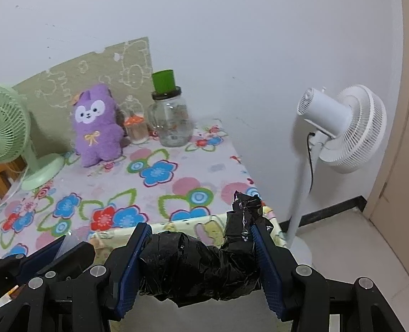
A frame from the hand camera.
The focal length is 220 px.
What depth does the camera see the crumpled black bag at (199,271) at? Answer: I'd say 0.094 m.
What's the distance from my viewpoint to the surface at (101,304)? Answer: Estimated at 0.059 m.
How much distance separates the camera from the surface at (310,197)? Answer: 1.034 m.
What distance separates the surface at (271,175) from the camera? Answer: 0.852 m, roughly.
